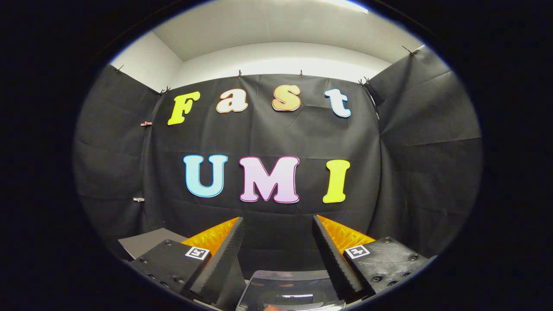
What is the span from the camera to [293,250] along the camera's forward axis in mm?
579

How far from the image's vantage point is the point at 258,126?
636 millimetres

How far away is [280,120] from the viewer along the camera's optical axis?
650 millimetres

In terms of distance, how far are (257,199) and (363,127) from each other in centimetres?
70.2

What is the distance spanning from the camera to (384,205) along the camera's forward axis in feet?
1.875

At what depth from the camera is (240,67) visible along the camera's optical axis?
0.737 meters

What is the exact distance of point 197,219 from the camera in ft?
1.897

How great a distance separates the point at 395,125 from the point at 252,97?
33.37 inches

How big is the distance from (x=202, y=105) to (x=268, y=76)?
1.402 feet

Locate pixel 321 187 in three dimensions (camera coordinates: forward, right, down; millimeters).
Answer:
(613, 188, 158)

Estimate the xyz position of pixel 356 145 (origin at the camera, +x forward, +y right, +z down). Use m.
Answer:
(0.641, 0.390, -0.071)

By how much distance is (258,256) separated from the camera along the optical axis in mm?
574

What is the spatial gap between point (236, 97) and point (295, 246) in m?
0.968

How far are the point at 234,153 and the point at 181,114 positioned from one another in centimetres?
48.4

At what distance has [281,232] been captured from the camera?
1.943 feet

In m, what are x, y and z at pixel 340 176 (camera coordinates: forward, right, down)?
(0.625, 0.291, 0.106)

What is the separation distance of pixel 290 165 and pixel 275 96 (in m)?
0.413

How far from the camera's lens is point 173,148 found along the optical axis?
2.033ft
